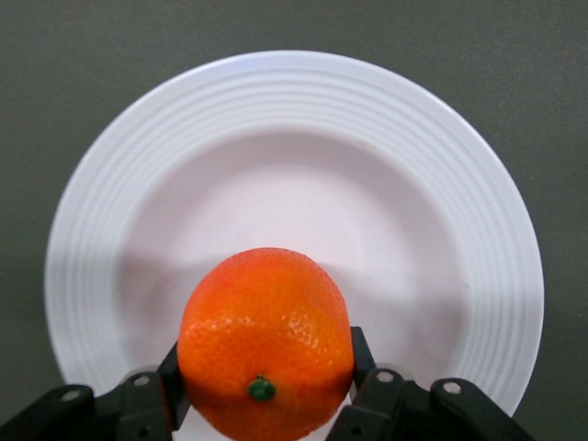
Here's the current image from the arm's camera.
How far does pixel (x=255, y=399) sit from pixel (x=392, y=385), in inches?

1.7 inches.

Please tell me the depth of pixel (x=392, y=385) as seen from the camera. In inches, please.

4.3 inches.

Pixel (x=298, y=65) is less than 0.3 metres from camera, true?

Yes.

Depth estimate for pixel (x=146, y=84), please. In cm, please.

18.3 centimetres.

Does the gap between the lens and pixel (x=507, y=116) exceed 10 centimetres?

Yes.

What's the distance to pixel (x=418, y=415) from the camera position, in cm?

10.3 centimetres.

